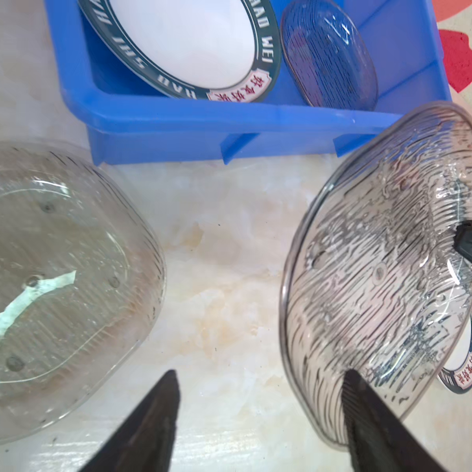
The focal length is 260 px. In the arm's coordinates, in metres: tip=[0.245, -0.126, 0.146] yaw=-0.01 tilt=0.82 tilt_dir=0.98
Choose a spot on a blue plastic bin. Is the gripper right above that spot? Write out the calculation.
Blue plastic bin: pixel (143, 126)
Spot straight below the gripper: (173, 331)
Error right in the picture ≈ -0.041 m
Error up in the picture ≈ 0.103 m
Picture right, in the arm's axes = (cos(yaw), sin(yaw)) = (cos(-0.01), sin(-0.01)) = (1.000, -0.010)
Picture up, in the arm's axes = (-sin(yaw), cos(yaw)) = (0.010, 1.000)
Move = error right * picture right + error up * picture up = -0.041 * (1.000, -0.010) + 0.103 * (0.010, 1.000) = (-0.040, 0.103) m
New position = tip + move = (0.245, -0.126) + (-0.040, 0.103) = (0.205, -0.023) m
Length of the move = sqrt((-0.040)^2 + 0.103^2) = 0.110 m
Lined up (within 0.02 m)? 0.110 >= 0.02, so no
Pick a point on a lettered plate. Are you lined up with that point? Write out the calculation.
Lettered plate: pixel (203, 50)
Spot straight below the gripper: (173, 331)
Error right in the picture ≈ 0.010 m
Error up in the picture ≈ 0.227 m
Picture right, in the arm's axes = (cos(yaw), sin(yaw)) = (cos(-0.01), sin(-0.01)) = (1.000, -0.010)
Picture up, in the arm's axes = (-sin(yaw), cos(yaw)) = (0.010, 1.000)
Move = error right * picture right + error up * picture up = 0.010 * (1.000, -0.010) + 0.227 * (0.010, 1.000) = (0.012, 0.227) m
New position = tip + move = (0.245, -0.126) + (0.012, 0.227) = (0.257, 0.101) m
Length of the move = sqrt(0.012^2 + 0.227^2) = 0.227 m
Lined up (within 0.02 m)? 0.227 >= 0.02, so no
